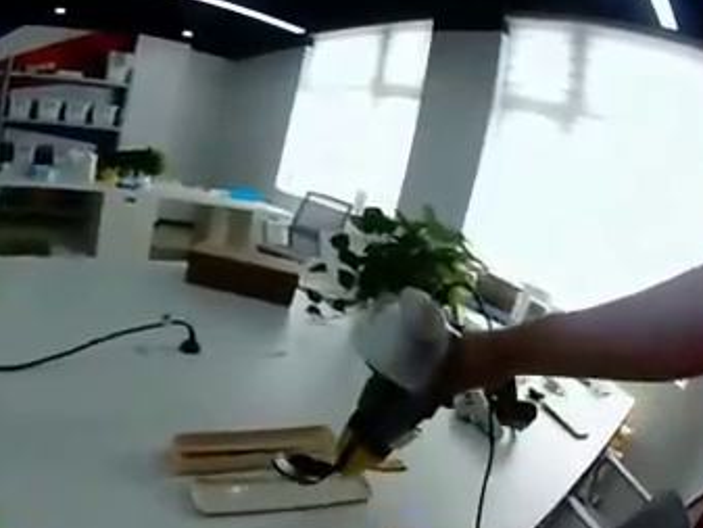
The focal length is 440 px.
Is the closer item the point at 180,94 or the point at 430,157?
the point at 430,157

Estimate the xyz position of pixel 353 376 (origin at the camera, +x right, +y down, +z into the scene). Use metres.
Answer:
(0.008, 0.224, 0.874)

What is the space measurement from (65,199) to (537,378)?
16.406 ft

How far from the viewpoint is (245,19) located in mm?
5016

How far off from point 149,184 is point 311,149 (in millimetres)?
1817

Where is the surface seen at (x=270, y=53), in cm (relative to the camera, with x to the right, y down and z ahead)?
(-85.6, -277.9, 526.0)

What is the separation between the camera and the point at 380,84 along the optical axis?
3.892 m

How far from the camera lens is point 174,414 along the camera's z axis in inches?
21.52

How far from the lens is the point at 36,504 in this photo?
29.9 centimetres

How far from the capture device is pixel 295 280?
3.876ft

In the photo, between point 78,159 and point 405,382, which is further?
point 78,159

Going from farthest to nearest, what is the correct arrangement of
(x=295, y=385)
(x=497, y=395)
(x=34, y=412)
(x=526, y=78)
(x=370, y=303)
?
1. (x=526, y=78)
2. (x=370, y=303)
3. (x=497, y=395)
4. (x=295, y=385)
5. (x=34, y=412)

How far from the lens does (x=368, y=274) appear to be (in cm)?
119.7

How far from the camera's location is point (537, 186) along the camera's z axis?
8.852ft

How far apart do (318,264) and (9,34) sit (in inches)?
229.96

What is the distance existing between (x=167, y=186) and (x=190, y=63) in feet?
9.518

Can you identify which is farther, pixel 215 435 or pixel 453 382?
pixel 215 435

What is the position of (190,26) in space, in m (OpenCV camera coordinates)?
(-1.953, -3.488, 5.355)

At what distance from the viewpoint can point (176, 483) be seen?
419mm

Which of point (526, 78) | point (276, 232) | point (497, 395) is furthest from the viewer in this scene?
point (276, 232)

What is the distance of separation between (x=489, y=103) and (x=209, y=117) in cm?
423.6

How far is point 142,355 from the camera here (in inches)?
26.47

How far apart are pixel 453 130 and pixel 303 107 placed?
210.2cm
